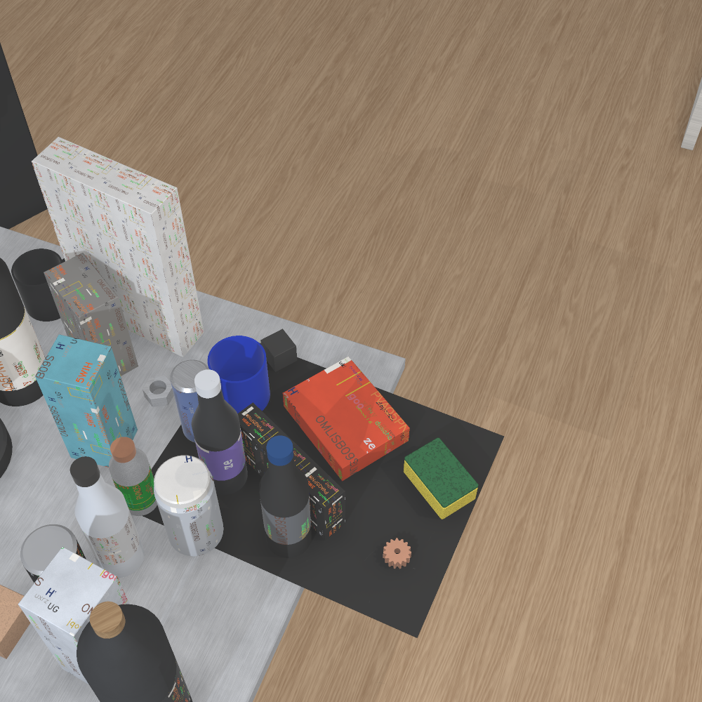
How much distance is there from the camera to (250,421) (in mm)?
1305

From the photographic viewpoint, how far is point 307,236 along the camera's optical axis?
2511 millimetres

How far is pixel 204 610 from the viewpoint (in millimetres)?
1248

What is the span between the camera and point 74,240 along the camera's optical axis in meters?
1.389

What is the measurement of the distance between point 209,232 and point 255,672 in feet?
4.940

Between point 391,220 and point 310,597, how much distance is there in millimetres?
1032

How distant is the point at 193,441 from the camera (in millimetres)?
1386

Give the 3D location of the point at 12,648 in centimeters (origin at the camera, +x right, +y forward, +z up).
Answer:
(-41.5, 121.4, -36.5)

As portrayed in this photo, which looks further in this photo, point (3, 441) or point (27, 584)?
point (3, 441)

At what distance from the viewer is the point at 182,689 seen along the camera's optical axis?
108.5cm

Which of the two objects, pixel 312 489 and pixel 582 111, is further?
pixel 582 111

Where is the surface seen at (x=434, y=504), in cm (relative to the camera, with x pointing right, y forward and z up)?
(11.1, 131.6, -20.4)

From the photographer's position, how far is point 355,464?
134.4cm

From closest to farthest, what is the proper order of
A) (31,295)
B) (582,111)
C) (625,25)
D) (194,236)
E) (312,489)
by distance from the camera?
(312,489) → (31,295) → (194,236) → (582,111) → (625,25)

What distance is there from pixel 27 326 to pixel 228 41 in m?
1.870

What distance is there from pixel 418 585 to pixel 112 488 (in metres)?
0.406

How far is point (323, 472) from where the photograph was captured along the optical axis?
4.135 ft
